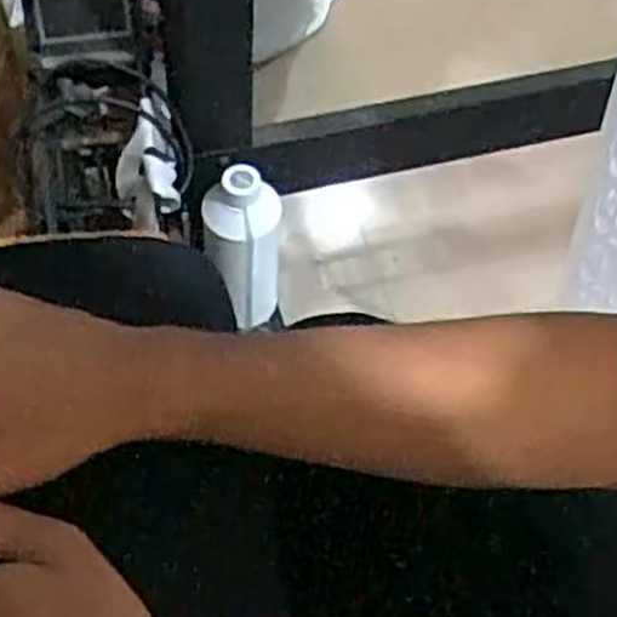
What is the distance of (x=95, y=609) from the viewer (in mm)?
329

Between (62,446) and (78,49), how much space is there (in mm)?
692

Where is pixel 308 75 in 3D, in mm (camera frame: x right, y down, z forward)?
(-2, -404, 1648)

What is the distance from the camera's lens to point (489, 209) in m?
1.355

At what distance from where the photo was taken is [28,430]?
13.84 inches

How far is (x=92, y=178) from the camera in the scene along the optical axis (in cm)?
102.5

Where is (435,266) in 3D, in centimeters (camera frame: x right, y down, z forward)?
(18.3, -6.2, 138.7)

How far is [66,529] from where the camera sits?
0.354m

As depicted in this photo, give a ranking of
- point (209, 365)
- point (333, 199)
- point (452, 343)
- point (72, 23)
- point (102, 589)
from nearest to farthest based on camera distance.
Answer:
1. point (102, 589)
2. point (209, 365)
3. point (452, 343)
4. point (72, 23)
5. point (333, 199)

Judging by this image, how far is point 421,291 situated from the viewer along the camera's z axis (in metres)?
1.404

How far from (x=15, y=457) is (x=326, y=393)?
127mm

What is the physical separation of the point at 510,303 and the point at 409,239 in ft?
0.702

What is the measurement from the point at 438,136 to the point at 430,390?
0.731 meters

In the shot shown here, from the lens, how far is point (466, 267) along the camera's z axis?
140.2 centimetres

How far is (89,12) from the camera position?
3.273ft

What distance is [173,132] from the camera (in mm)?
966

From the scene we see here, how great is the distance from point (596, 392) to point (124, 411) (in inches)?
8.23

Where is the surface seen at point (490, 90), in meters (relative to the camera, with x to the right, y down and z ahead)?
(0.204, -0.246, 1.081)

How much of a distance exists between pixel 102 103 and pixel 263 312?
30.7cm

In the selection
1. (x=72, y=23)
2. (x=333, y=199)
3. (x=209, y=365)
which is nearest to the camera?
(x=209, y=365)

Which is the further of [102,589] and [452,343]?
[452,343]

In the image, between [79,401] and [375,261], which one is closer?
[79,401]
